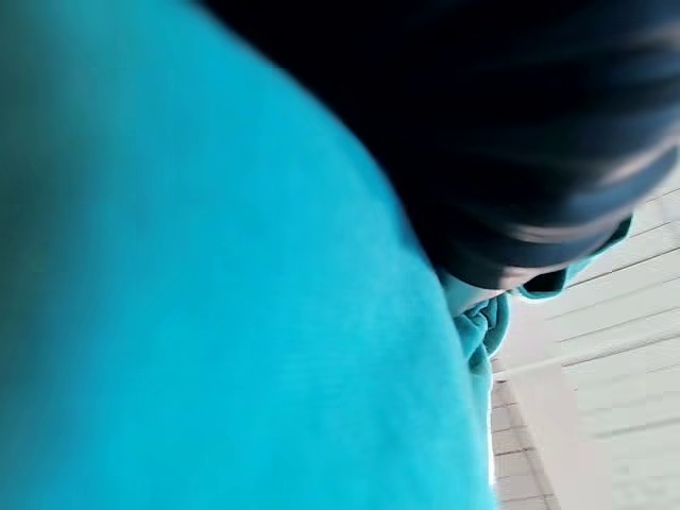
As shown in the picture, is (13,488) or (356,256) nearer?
(13,488)

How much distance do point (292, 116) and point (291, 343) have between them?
0.136 feet

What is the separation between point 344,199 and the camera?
65mm

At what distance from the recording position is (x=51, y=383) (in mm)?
40

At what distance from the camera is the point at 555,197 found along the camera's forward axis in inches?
2.38

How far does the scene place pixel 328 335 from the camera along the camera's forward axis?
5.8 cm

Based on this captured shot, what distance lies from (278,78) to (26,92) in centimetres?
3.7

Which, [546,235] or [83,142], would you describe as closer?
[83,142]

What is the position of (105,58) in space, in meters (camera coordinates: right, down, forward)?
(-0.037, -0.033, 0.050)

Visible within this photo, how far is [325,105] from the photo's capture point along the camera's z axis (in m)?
0.066

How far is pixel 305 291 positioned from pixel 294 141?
2.8cm

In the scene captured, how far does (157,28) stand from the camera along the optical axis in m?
0.053

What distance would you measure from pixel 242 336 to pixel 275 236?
1.7 centimetres

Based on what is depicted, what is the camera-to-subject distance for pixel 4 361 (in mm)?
39

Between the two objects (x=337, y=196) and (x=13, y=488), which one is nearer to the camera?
(x=13, y=488)

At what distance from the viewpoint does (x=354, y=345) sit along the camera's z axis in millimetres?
61

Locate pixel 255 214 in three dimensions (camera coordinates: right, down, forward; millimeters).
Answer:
(-16, -10, 56)

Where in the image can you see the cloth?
(213, 320)
